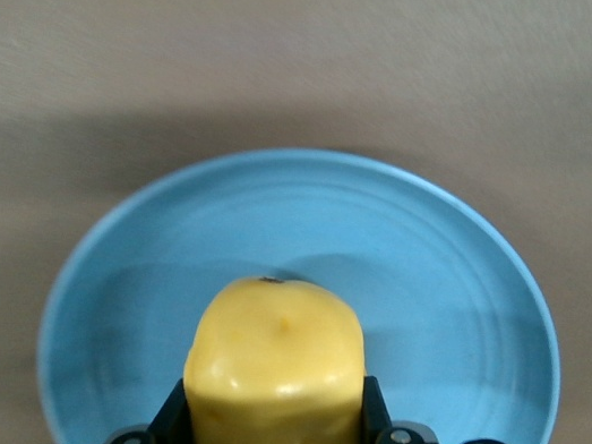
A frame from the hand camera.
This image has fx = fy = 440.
From the look of it, the potato @ <274, 393> is 12cm from the camera.
From the look of it, the point at <109, 194> is 18cm from the camera.
From the look of it, the point at <436, 119> is 16cm from the camera.
